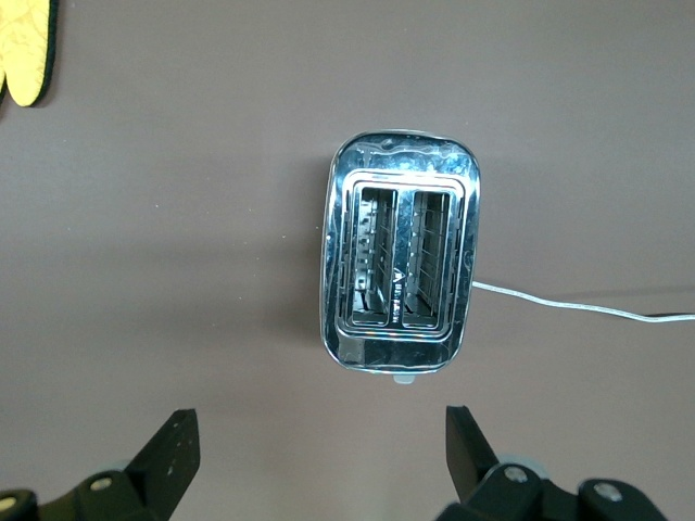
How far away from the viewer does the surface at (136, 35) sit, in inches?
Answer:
21.7 in.
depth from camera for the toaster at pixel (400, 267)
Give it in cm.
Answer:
42.8 cm.
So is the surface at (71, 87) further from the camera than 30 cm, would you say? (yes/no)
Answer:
Yes.
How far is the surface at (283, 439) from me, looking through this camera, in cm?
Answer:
64.0 cm.
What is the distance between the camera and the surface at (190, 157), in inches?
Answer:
22.6 in.
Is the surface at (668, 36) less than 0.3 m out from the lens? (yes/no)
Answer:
No.
